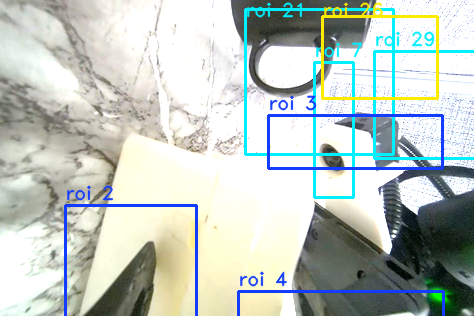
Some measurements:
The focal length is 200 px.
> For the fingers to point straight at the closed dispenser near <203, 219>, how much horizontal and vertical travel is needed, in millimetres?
left 6, up 21
